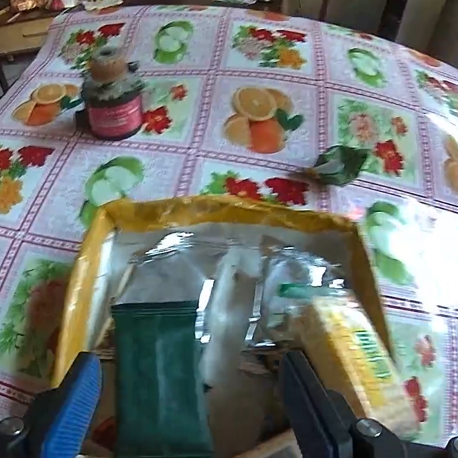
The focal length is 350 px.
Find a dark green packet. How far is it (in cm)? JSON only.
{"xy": [161, 411], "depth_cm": 16.7}
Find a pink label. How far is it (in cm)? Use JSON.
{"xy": [107, 119], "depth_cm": 29.5}
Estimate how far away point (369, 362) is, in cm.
15.7
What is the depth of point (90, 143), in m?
0.317
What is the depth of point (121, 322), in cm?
19.1
